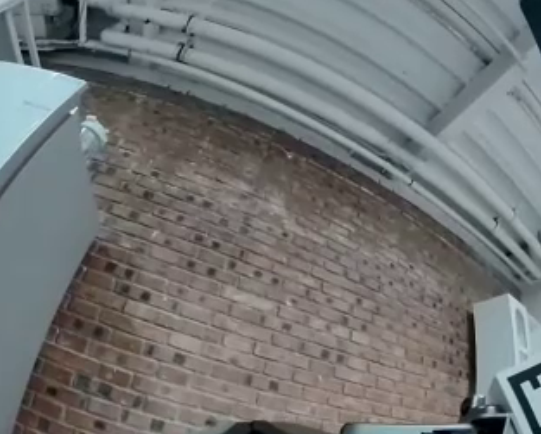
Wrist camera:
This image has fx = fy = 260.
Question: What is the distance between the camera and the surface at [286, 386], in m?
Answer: 0.839

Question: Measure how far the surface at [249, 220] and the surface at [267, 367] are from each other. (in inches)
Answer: 25.5

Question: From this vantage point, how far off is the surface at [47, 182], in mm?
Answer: 459

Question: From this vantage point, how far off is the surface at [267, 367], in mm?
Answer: 855

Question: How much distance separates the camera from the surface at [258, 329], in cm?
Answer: 92.9

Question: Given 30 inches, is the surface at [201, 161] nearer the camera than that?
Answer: no

